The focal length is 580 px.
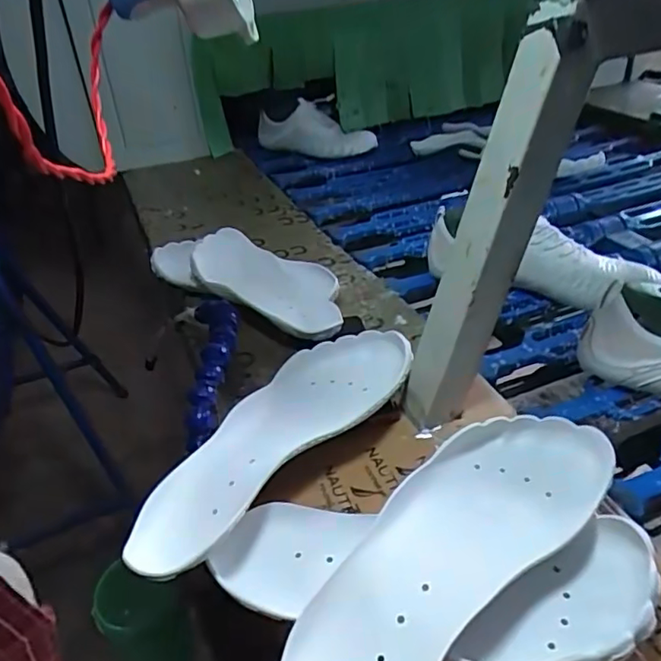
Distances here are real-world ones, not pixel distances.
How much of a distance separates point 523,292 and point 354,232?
12.64 inches

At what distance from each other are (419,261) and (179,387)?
985mm

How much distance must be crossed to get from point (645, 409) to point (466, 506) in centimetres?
27.5

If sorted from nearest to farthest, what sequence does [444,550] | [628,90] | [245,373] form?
[444,550] < [245,373] < [628,90]

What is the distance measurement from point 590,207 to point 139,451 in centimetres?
132.3

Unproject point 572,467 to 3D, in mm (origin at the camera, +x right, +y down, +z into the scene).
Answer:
(177, 100, 423)

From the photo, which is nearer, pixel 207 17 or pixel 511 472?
pixel 207 17

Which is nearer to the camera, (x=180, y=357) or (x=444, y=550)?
(x=444, y=550)

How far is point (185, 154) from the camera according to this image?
3.760 ft

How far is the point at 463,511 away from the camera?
40.2cm

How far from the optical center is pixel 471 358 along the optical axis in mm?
477

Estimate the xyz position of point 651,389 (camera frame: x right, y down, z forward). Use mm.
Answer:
(315, 58, 567)

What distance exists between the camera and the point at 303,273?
0.69 metres

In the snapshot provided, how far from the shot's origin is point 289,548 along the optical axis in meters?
0.40

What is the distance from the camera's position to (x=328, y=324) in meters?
0.60

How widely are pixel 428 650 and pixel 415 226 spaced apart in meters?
0.76

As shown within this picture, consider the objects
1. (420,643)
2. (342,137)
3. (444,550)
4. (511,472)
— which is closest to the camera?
(420,643)

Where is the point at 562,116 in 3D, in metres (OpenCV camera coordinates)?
(0.157, -0.144, 0.390)

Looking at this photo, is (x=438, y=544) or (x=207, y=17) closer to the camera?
(x=207, y=17)

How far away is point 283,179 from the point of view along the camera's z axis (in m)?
1.18

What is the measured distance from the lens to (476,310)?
0.46 meters

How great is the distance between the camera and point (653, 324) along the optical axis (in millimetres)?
553

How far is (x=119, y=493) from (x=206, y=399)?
75.5cm
